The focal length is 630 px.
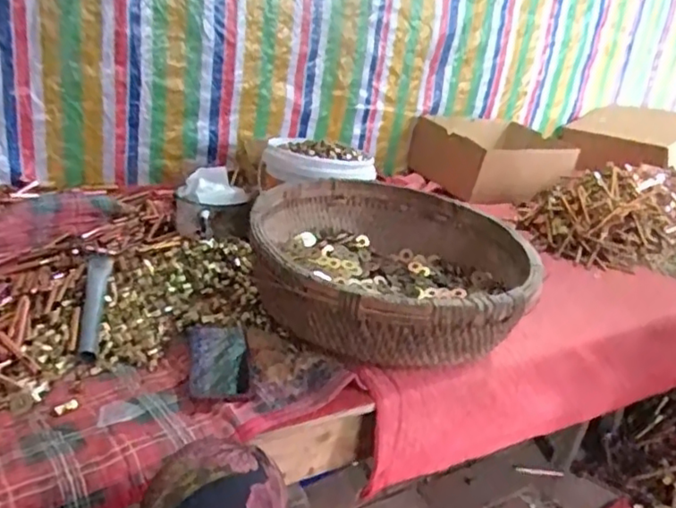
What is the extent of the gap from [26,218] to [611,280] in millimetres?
1136

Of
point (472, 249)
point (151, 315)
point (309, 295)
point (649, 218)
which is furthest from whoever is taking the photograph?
point (649, 218)

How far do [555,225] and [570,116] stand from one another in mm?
1057

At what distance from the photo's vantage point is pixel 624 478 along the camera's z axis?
1.373 m

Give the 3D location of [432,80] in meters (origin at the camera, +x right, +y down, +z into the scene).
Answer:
(0.289, -0.531, 1.921)

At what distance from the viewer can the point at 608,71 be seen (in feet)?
7.774

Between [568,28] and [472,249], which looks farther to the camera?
[568,28]

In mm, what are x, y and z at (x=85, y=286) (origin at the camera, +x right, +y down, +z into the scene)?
(-373, 48, 924)

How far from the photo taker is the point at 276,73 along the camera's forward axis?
1.614m

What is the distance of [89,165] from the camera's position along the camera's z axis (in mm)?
1435

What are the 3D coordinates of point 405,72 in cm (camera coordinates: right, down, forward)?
(19.9, -53.4, 184.5)

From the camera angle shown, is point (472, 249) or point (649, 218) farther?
point (649, 218)

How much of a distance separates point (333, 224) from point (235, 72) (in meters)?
0.656

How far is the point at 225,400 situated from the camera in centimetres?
73.9

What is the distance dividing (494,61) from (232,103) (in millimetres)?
947

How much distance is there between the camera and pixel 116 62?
53.32 inches

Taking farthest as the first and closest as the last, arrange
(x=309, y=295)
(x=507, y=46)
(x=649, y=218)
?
1. (x=507, y=46)
2. (x=649, y=218)
3. (x=309, y=295)

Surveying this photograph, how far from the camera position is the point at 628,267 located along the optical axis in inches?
53.58

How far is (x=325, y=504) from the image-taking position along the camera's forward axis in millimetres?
1230

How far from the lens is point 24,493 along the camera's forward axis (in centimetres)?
59.2

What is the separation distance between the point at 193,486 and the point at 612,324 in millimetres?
881

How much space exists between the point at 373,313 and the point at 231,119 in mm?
983

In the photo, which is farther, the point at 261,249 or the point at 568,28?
the point at 568,28
